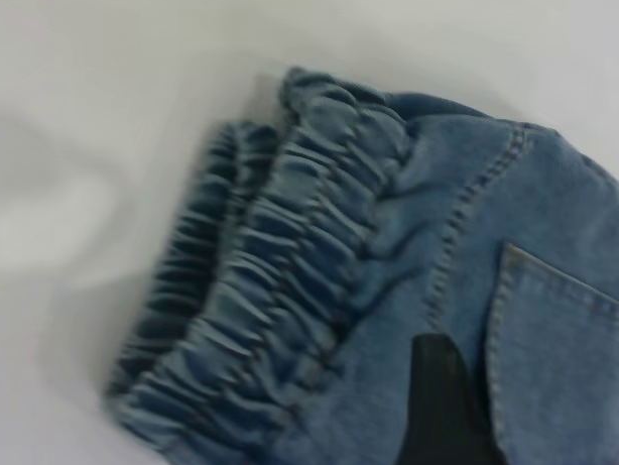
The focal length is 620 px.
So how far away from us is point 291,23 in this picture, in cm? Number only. 25.4
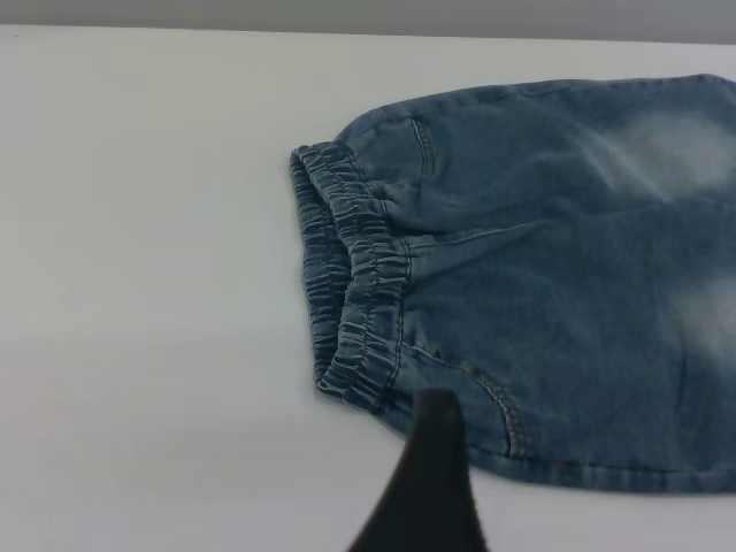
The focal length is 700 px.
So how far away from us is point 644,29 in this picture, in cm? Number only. 88.6
